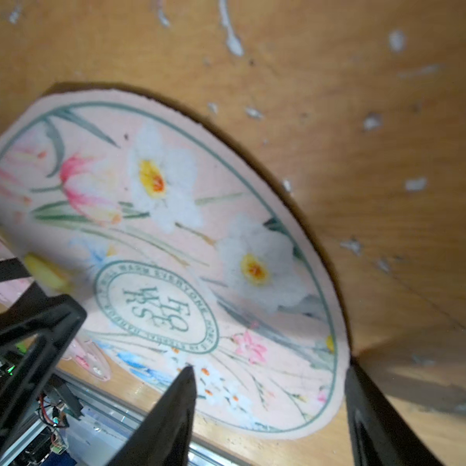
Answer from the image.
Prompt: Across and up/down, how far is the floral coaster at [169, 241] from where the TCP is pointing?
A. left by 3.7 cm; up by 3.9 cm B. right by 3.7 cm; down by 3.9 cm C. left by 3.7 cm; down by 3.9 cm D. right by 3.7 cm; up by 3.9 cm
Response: A

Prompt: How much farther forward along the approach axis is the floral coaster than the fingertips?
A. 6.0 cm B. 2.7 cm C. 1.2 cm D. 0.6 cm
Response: B

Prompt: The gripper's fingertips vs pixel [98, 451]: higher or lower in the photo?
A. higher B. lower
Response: A

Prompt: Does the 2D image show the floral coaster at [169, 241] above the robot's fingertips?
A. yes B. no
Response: A

